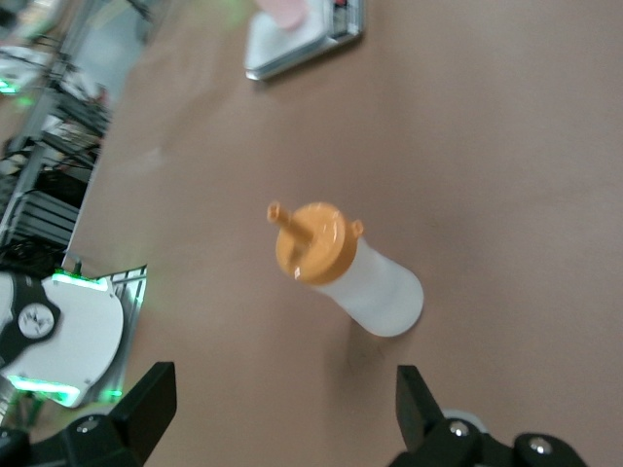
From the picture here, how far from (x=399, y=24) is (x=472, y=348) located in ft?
1.451

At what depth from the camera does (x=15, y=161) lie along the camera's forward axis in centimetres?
131.1

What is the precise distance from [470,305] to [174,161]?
21.71 inches

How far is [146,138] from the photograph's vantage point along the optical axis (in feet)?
2.487

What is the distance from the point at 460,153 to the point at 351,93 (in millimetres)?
191

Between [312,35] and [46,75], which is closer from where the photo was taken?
[312,35]

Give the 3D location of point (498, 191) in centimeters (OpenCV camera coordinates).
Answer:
(17.7, -4.2, 35.8)

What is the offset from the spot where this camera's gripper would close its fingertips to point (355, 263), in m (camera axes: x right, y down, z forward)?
(0.039, -0.041, 0.088)

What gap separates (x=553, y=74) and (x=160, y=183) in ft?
1.950

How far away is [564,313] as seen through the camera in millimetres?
292

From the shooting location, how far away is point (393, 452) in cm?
31.2

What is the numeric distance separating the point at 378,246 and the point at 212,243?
25.0 cm

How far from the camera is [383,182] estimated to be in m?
0.429

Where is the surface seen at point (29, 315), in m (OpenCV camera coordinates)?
(-0.345, 0.098, 0.452)

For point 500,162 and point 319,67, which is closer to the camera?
point 500,162

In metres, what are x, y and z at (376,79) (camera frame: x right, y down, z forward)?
(0.083, -0.209, 0.502)

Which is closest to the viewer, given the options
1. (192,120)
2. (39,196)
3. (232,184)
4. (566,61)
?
(566,61)

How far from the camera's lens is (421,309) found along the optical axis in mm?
346

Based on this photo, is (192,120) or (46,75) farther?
(46,75)

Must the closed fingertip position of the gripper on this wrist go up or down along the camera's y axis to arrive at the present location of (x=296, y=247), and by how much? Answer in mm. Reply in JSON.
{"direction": "up", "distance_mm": 52}

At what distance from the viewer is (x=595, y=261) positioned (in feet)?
0.971

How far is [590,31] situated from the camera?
378 mm

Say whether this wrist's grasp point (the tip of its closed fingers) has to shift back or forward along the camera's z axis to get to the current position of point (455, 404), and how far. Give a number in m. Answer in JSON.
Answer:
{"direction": "forward", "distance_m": 0.141}

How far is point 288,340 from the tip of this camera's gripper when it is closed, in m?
0.250

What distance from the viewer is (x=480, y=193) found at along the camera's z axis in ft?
1.203

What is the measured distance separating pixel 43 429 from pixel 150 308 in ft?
0.810

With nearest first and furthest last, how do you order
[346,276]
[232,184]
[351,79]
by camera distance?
[346,276] → [351,79] → [232,184]
